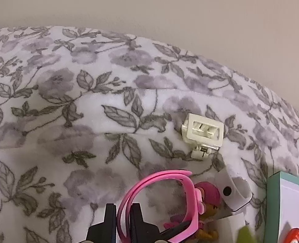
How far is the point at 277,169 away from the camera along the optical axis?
0.253 metres

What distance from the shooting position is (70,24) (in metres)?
0.398

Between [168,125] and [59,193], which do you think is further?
[168,125]

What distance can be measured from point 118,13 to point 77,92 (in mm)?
227

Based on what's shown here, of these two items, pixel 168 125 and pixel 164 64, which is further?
pixel 164 64

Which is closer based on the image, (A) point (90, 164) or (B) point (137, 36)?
(A) point (90, 164)

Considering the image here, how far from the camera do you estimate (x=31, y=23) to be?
15.50 inches

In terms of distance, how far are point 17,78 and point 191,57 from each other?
33.0 centimetres

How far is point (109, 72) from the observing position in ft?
0.981

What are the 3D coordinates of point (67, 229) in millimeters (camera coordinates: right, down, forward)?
(-82, 108, 155)

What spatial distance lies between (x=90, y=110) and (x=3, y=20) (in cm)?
48.3

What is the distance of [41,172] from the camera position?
18.5 cm

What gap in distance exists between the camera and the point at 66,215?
0.163 m

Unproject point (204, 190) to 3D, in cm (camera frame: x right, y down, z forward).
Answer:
(5.8, 6.7, 17.7)

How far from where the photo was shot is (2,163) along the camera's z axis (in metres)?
0.175

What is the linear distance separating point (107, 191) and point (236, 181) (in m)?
0.147

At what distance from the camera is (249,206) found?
21.0cm
